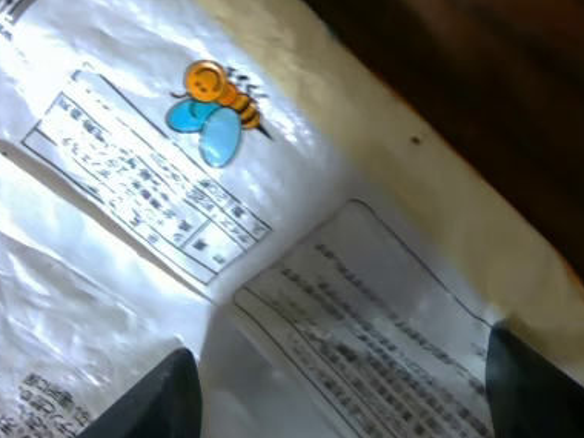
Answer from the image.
Say the depth of the spot at [477, 326]. No need to be exact. Tell me briefly.
The camera is separated from the spot at [477, 326] by 9 cm.
is the spot at [340, 335] nearer to camera compared to the spot at [567, 418]
(Y/N)
N
How far into the scene is the spot at [372, 426], counting from the camera? No need to be exact. Tell me briefly.
The spot at [372, 426] sits 9 cm from the camera.
what is distance of the spot at [474, 351] to the camera
No need to be exact. Tell me briefly.
Looking through the camera, the spot at [474, 351] is about 9 cm away.
